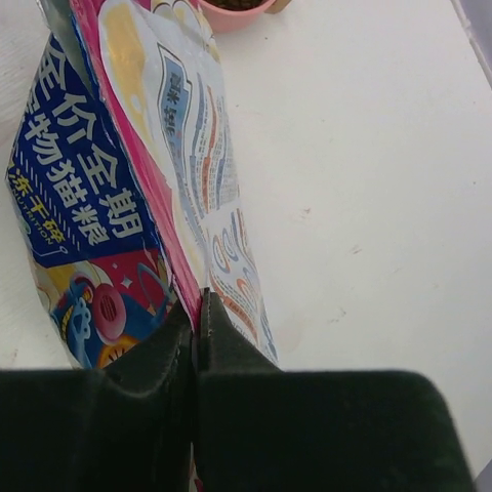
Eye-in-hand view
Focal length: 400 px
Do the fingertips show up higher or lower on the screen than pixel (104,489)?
higher
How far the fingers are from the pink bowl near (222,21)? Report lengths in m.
0.339 meters
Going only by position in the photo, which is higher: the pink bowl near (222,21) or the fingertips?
the pink bowl near (222,21)
